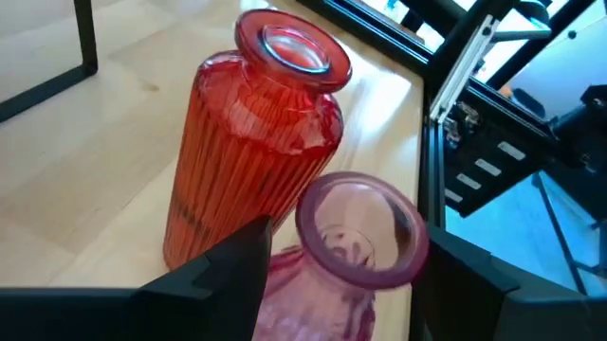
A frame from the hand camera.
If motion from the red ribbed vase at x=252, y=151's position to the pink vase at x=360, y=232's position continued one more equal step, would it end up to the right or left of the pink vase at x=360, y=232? Right.
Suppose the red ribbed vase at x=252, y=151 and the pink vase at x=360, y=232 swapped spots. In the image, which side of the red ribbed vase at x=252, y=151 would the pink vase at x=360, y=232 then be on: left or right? Left.
